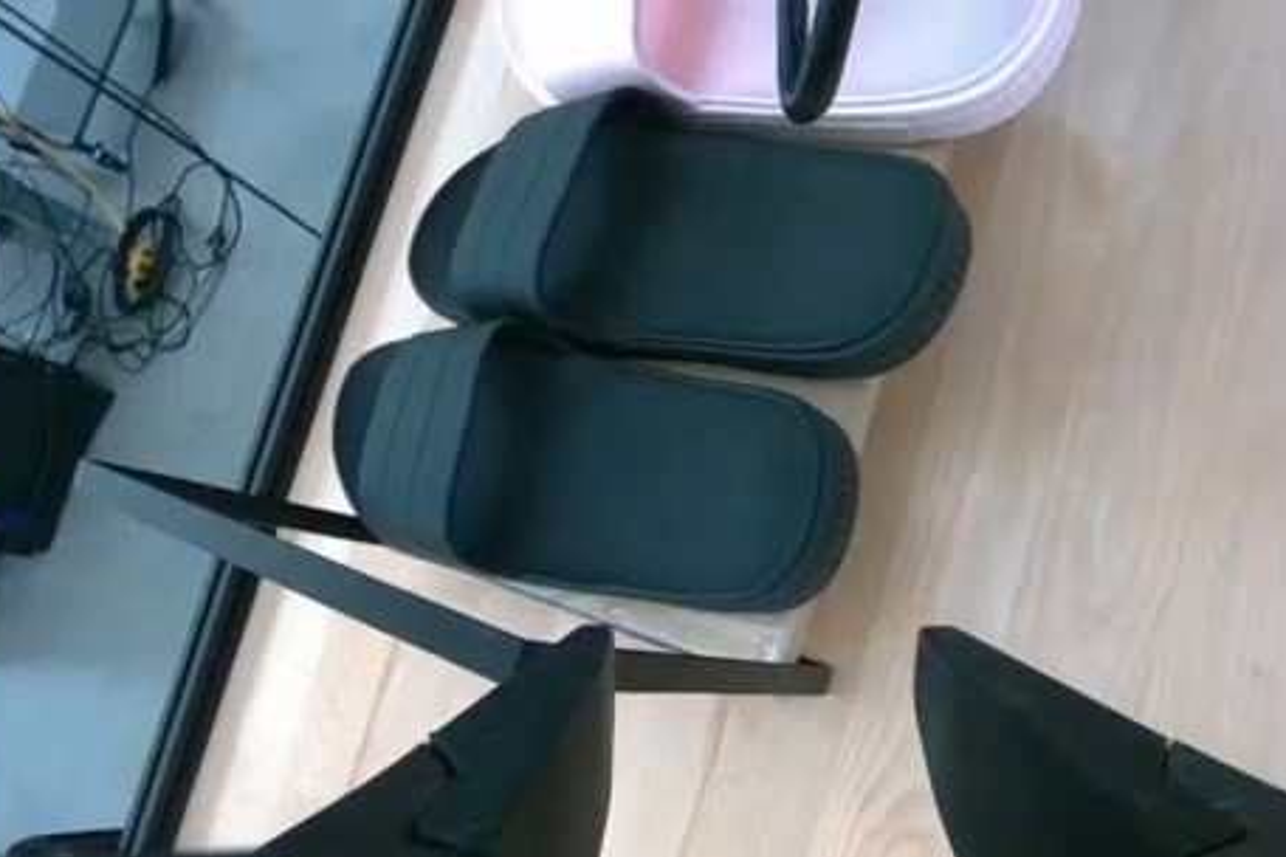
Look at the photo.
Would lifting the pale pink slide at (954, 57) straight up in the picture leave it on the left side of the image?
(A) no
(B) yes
(A)
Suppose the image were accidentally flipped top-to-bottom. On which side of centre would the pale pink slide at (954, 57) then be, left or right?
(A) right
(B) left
(A)
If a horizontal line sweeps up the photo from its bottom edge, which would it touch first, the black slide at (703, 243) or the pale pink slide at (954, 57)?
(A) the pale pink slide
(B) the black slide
(B)
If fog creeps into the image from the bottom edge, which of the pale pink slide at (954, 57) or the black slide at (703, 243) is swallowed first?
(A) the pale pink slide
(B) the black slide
(B)
